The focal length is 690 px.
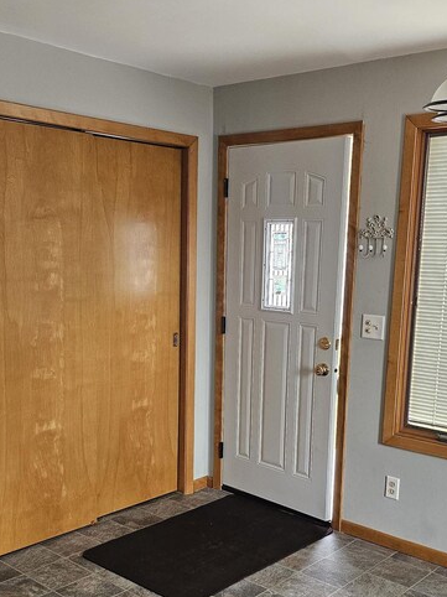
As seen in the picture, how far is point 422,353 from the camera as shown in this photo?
11.4 feet

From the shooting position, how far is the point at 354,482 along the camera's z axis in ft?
12.2

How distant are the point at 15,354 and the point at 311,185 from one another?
5.85 feet

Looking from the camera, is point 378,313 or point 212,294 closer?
point 378,313

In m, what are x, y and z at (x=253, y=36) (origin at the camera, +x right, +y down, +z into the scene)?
(0.13, -1.13, 3.19)

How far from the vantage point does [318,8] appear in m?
2.79

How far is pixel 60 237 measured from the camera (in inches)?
138

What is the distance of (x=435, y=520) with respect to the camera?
340 cm

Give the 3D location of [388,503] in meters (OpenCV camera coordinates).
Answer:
(0.87, 1.08, 3.57)

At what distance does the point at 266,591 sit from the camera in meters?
3.09

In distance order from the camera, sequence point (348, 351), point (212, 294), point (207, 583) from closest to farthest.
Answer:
1. point (207, 583)
2. point (348, 351)
3. point (212, 294)

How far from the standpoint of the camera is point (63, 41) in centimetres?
334

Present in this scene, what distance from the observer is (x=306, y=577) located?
127 inches

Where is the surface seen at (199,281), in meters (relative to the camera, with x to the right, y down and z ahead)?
(-0.14, -0.09, 4.29)

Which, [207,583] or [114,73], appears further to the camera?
[114,73]

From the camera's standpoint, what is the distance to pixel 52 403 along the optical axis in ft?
11.5

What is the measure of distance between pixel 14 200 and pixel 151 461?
1735mm

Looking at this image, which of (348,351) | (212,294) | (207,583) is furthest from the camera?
(212,294)

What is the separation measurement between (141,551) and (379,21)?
2.67 m

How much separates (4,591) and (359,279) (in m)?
2.31

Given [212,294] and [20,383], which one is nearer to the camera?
[20,383]

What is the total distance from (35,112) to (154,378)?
1588mm

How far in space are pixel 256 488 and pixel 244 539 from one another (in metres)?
0.57
